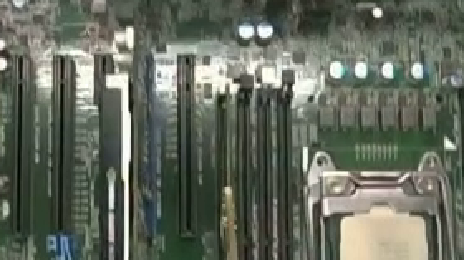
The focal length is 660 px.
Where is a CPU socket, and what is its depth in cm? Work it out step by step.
Pixel: (378, 232)
Endpoints: (306, 256), (453, 252)
Apparent span = √((453 - 306)² + (256 - 252)²) = 147 px
Actual span ≈ 7.4 cm
Depth = focal length · actual span / apparent span = 660 · 7.4 / 147 = 33.2 cm
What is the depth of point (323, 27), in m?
0.335
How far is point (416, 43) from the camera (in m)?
0.337
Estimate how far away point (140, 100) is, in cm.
27.4
